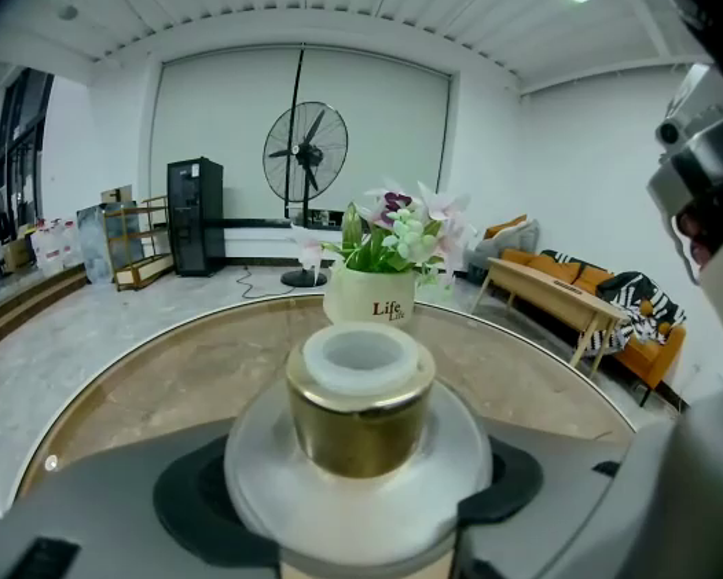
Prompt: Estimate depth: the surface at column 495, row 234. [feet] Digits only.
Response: 6.6

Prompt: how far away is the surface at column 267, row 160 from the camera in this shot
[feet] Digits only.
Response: 5.1

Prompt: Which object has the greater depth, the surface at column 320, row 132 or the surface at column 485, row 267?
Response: surface at column 485, row 267

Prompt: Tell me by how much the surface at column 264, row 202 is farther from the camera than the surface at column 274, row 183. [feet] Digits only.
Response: 1.7

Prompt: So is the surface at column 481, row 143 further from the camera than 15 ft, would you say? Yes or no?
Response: No

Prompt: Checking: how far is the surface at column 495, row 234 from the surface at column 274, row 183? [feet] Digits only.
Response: 7.3

